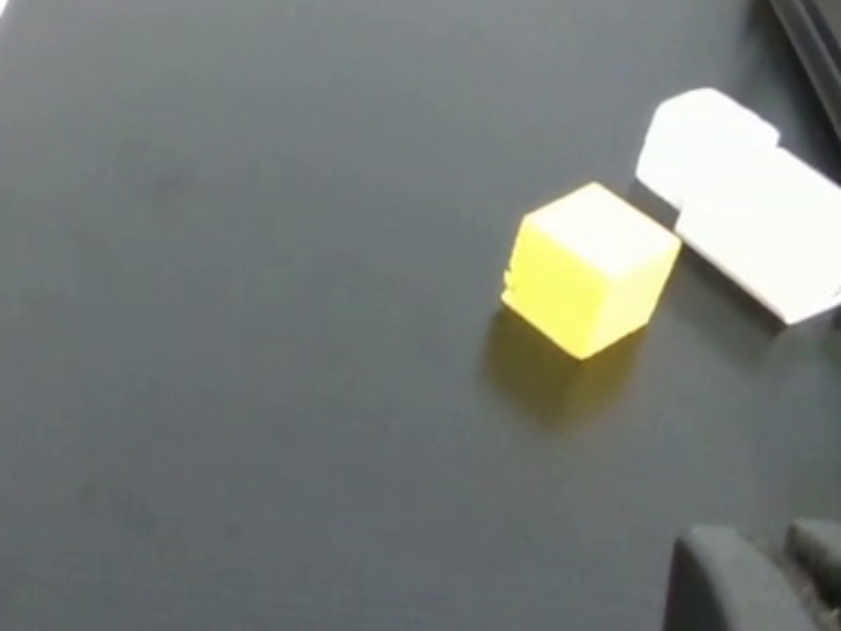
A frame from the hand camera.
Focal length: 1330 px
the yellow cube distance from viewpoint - 416 mm
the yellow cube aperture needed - 53 mm
